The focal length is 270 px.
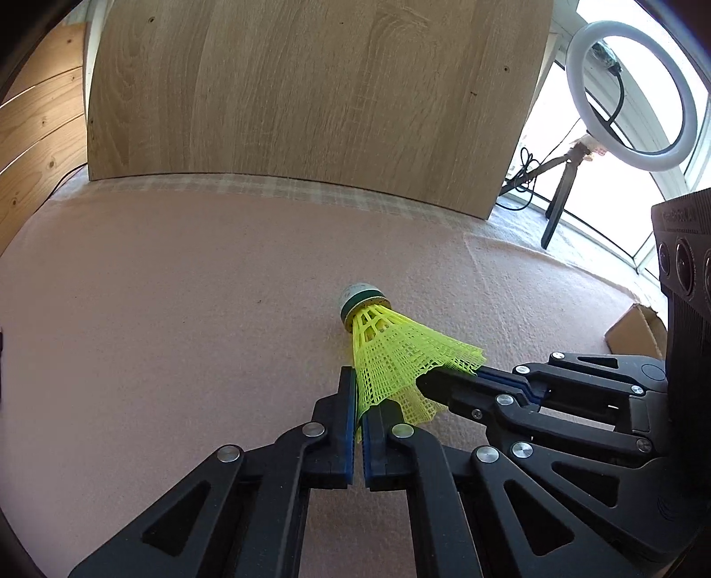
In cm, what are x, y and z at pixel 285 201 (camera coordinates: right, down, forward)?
(-6.6, -9.4, 23.5)

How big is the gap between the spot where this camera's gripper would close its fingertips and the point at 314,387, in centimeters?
2.3

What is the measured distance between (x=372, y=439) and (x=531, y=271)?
291 mm

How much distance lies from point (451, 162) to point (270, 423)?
1.011 ft

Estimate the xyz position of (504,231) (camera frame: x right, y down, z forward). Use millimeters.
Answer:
(202, -98, 327)

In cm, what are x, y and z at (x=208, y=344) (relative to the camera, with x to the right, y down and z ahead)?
(-8.1, 2.3, 13.2)

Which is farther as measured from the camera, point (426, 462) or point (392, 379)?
point (392, 379)

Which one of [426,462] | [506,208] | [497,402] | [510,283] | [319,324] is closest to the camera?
[426,462]

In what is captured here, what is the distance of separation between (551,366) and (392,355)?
0.251 ft

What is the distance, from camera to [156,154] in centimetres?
21.2

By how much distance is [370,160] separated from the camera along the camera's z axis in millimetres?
265

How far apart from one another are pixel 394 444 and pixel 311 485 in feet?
0.090

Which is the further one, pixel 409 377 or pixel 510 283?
pixel 510 283

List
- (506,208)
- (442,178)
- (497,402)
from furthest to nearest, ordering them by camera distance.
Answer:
(506,208), (442,178), (497,402)

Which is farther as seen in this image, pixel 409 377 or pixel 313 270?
pixel 313 270

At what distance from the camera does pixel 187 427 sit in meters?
0.101

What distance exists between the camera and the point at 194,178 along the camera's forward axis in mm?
234

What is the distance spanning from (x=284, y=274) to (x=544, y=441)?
6.67 inches

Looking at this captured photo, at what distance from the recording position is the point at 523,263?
0.910ft

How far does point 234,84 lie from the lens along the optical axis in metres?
0.187

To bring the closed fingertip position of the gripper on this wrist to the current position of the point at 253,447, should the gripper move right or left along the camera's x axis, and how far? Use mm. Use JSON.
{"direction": "left", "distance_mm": 47}

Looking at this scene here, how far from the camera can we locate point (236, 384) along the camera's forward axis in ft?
0.403

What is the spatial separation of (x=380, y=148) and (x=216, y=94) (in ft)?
0.616

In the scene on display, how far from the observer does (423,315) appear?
0.184 m

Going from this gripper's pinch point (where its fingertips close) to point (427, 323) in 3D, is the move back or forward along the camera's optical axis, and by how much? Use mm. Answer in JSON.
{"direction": "forward", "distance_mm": 50}

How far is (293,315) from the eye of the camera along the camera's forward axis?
0.158 m

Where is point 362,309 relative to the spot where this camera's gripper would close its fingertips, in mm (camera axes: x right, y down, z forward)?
(3, -31, 11)
